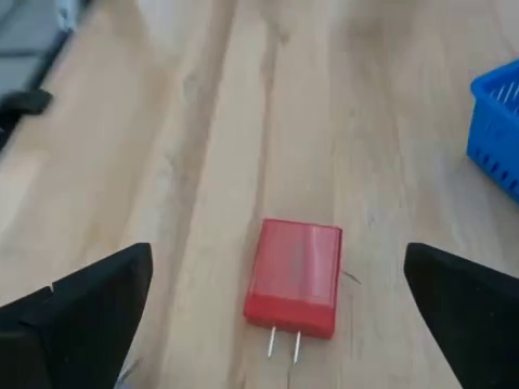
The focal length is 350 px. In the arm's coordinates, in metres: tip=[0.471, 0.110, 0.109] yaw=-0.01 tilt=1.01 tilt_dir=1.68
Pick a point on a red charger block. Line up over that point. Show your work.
Red charger block: at (292, 292)
Going straight down, the gripper lands at: (294, 323)
Error right in the picture ~ 0.000 m
Error up in the picture ~ 0.015 m
Picture right, in the arm's axes = (cos(yaw), sin(yaw)) = (cos(-0.01), sin(-0.01)) = (1.000, -0.010)
Picture up, in the arm's axes = (-sin(yaw), cos(yaw)) = (0.010, 1.000)
Move = error right * picture right + error up * picture up = 0.000 * (1.000, -0.010) + 0.015 * (0.010, 1.000) = (0.000, 0.015) m
Goal = tip + move = (0.471, 0.110) + (0.000, 0.015) = (0.471, 0.125) m
Distance to move = sqrt(0.000**2 + 0.015**2) = 0.015 m
Lined up before the move (within 0.02 m)? 0.015 < 0.02, so yes
